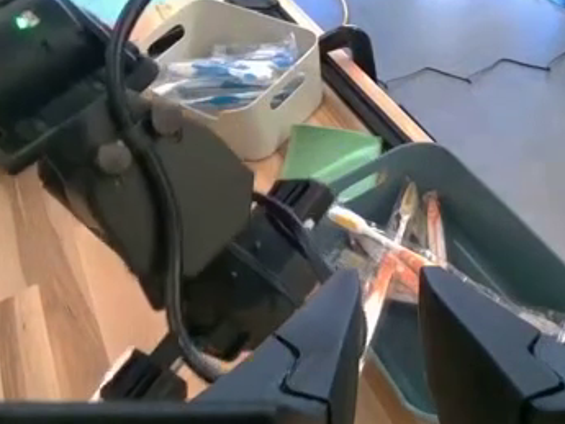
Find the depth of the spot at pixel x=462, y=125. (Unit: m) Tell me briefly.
Roughly 1.64 m from the viewpoint.
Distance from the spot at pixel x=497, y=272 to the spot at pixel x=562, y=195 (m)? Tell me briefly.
~1.18 m
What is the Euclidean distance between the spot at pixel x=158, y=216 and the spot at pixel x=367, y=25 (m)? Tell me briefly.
Close to 2.03 m.
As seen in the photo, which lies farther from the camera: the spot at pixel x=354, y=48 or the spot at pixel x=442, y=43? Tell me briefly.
The spot at pixel x=442, y=43 is deeper.
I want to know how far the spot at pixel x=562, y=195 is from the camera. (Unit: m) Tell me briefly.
Approximately 1.41 m.
